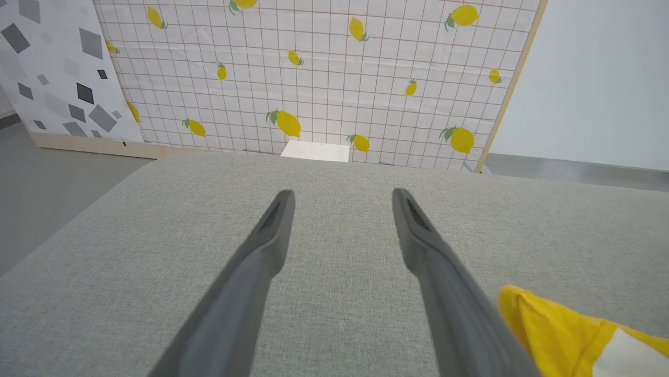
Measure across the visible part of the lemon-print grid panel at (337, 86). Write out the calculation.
True span ≈ 129.1 cm
Endpoints: (121, 86), (514, 86)
Span in the image = 514 - 121 = 393 px
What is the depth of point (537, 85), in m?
0.895
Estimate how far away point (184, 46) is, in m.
0.771
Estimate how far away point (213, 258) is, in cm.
22.9
